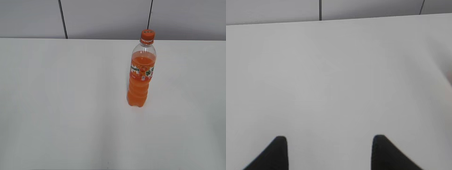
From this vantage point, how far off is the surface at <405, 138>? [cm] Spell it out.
Forty-two centimetres.
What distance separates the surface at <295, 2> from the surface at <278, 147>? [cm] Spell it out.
Sixty-four centimetres.
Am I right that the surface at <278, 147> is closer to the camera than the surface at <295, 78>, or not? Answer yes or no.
Yes.
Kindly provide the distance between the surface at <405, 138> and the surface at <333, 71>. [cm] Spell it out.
Twenty-two centimetres.
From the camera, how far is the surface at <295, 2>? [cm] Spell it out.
Sixty-eight centimetres.
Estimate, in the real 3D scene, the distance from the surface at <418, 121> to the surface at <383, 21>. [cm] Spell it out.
Thirty-seven centimetres.
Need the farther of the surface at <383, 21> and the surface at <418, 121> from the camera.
The surface at <383, 21>.
